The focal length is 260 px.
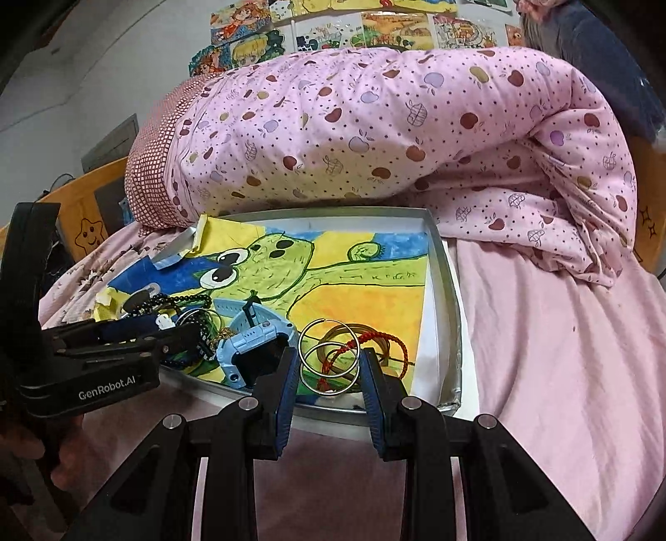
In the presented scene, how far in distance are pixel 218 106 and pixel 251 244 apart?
25.4 cm

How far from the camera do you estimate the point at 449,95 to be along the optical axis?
163mm

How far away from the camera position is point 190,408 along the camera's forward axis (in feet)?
0.497

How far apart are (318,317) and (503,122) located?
0.264 meters

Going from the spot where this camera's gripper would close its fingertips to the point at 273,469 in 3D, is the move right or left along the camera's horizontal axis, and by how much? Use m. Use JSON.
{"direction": "left", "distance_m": 0.032}

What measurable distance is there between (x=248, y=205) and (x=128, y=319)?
0.770ft

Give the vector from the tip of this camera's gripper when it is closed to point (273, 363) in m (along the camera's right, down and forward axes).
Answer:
(-0.035, 0.010, 0.025)

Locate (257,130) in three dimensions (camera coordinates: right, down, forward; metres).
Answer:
(-0.084, -0.190, 0.253)

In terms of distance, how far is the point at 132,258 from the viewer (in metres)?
0.392

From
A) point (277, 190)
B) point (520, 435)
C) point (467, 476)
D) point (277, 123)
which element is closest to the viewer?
point (467, 476)

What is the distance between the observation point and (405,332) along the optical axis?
0.187 metres

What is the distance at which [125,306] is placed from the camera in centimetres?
19.3

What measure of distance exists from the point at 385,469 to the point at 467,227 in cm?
26.3

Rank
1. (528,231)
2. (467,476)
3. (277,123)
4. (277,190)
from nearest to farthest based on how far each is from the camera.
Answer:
(467,476) → (528,231) → (277,123) → (277,190)

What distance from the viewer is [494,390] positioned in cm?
12.8

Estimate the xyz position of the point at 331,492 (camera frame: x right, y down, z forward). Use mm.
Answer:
(1, 106, 103)

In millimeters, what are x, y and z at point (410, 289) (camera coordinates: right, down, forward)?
(74, 0, 223)

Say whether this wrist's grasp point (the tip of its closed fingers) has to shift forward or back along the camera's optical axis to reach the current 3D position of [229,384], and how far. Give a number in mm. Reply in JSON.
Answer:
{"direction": "forward", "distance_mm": 22}

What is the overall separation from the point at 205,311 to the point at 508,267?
1.040ft

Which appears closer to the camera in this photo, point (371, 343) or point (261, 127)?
point (371, 343)

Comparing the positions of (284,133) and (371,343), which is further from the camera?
(284,133)

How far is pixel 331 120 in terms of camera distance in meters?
0.220

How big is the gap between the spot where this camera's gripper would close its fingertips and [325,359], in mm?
36

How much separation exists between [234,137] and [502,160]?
1.108 ft

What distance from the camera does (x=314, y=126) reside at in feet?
0.750

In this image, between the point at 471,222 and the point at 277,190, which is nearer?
the point at 471,222

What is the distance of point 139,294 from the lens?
0.671ft
